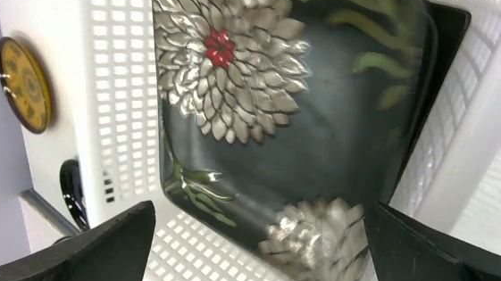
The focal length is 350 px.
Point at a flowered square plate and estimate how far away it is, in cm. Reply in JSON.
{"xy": [295, 70], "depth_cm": 20.0}
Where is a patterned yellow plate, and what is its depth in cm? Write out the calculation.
Position in the image: (22, 79)
Edges: (2, 37), (45, 130)
Apparent size = sqrt((45 - 2)^2 + (130 - 37)^2) = 102 px
Physical size: about 15.1 cm
Distance = focal length * physical size / apparent size = 350 * 15.1 / 102 = 51.8 cm
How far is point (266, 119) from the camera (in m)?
0.228
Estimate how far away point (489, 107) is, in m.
0.118
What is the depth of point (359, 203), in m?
0.202
